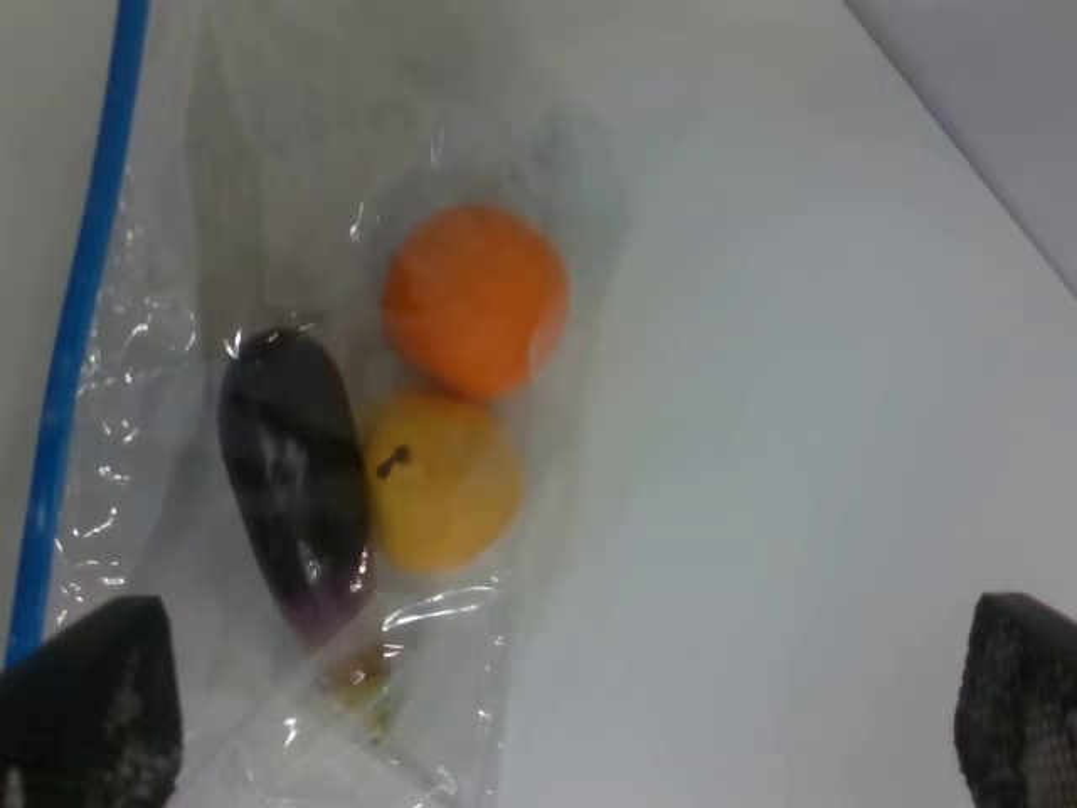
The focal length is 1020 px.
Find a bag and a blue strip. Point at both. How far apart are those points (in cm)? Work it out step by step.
Bag: at (364, 228), depth ≈ 44.4 cm
Blue strip: at (36, 590), depth ≈ 39.8 cm
Difference across the image ≈ 18.9 cm
Depth difference = 44.4 − 39.8 = 4.6 cm
Distance = √(difference across the image² + depth difference²) = √(18.9² + 4.6²) = 19.5 cm
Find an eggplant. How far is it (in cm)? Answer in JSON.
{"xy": [286, 428], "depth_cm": 35.4}
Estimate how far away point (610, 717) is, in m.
0.443
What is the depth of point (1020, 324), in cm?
52.3
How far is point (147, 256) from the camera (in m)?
0.427
